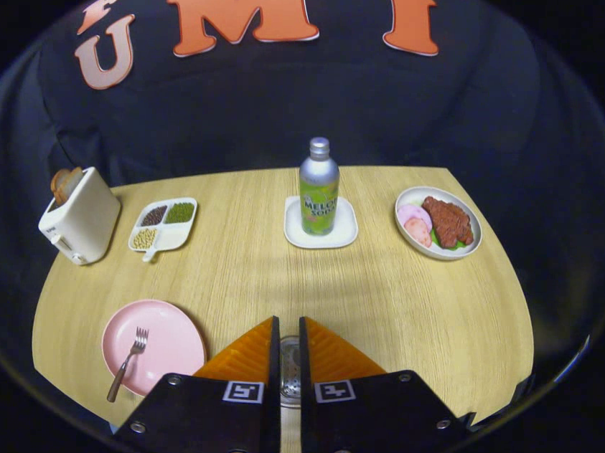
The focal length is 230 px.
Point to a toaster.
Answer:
[79,221]

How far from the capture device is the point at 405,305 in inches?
12.46

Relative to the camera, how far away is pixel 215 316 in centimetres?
32.2

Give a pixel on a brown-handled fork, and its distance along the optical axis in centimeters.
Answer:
(128, 362), 23.6 centimeters

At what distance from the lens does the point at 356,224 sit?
0.425 metres

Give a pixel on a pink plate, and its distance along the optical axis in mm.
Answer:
(161,339), 279 mm

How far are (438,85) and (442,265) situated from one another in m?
0.500

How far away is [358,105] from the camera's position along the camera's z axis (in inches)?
19.87

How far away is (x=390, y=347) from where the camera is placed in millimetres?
272

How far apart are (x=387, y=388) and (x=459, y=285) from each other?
0.361 meters

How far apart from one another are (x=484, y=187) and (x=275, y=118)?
0.770m

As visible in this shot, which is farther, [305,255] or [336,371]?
[305,255]

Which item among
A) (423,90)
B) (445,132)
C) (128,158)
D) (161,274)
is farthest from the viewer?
(128,158)

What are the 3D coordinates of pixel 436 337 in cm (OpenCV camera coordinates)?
(20.3, 18.8, 27.1)

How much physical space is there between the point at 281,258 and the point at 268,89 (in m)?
0.454

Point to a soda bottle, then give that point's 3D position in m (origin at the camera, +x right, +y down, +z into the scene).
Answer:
(319, 187), at (0.024, -0.063, 0.326)

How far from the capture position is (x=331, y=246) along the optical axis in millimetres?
400

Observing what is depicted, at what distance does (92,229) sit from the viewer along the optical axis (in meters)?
0.361

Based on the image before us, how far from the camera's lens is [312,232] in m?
0.417

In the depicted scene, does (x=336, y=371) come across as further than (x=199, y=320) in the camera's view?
No

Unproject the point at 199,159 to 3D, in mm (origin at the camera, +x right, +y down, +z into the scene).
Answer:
(-325, -247, 673)

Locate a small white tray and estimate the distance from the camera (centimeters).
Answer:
(321,241), 41.4 centimeters

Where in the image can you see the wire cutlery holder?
(290, 371)
